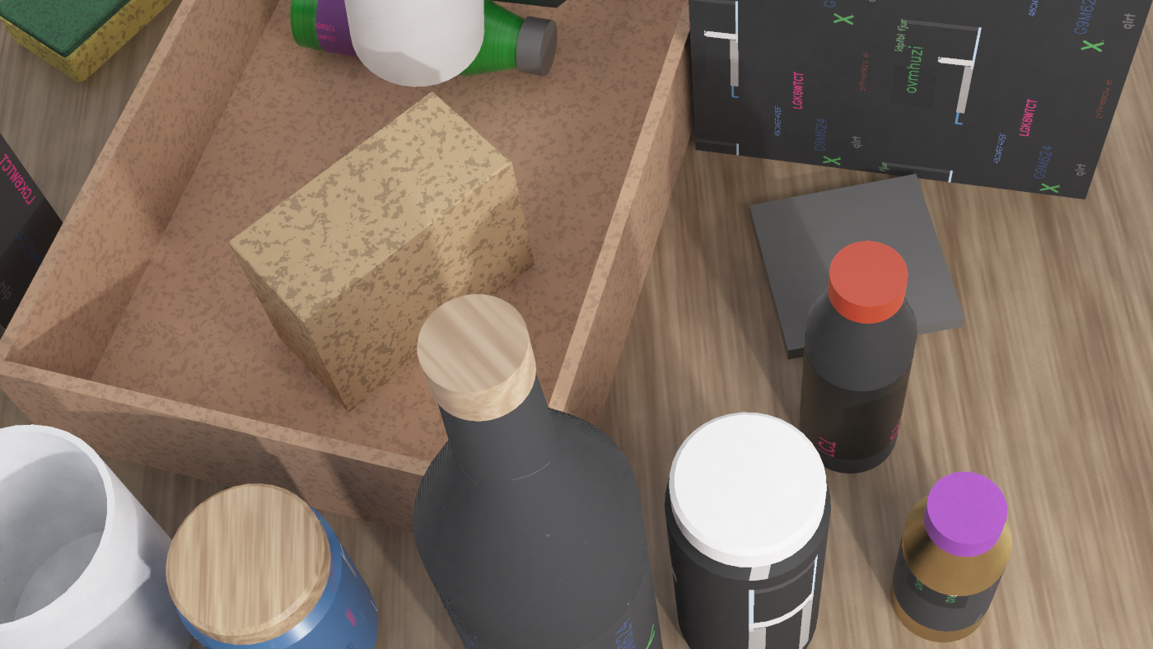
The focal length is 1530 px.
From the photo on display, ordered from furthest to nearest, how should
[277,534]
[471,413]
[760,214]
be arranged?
[760,214] → [277,534] → [471,413]

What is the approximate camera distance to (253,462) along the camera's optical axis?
27.10 inches

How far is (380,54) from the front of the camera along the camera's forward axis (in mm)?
762

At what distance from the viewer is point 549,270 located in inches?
30.27

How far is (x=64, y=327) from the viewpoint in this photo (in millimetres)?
730

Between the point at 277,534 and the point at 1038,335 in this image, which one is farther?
the point at 1038,335

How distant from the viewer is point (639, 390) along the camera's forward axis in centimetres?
73.4

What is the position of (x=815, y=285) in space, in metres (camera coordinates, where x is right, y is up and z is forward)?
(0.116, 0.019, 0.743)

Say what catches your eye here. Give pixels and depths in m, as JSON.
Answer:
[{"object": "tile", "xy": [838, 222], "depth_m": 0.759}]

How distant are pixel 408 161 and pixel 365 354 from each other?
3.65 inches

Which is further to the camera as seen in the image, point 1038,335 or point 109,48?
point 109,48

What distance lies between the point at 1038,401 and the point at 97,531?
0.444 metres

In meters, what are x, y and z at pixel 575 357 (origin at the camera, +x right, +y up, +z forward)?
(-0.001, -0.014, 0.660)

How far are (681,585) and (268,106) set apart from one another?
0.389 metres

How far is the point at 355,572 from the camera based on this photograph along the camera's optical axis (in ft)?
2.130

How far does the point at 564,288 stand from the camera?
0.763 m

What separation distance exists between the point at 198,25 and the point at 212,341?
16.6 centimetres

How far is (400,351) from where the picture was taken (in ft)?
2.411
